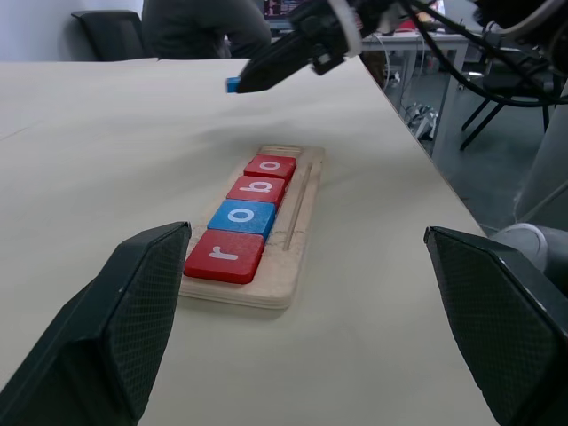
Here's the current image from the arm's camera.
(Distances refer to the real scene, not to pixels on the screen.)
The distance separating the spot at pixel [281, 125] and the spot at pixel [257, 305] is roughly 18 cm.
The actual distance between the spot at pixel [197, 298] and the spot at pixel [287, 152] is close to 15 cm.
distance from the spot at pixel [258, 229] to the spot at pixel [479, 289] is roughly 10 cm
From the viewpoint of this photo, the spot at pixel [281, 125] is 28 cm away.
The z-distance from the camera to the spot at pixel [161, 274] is 8 cm.
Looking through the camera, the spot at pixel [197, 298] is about 14 cm away.
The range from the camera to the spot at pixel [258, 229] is 16 cm.
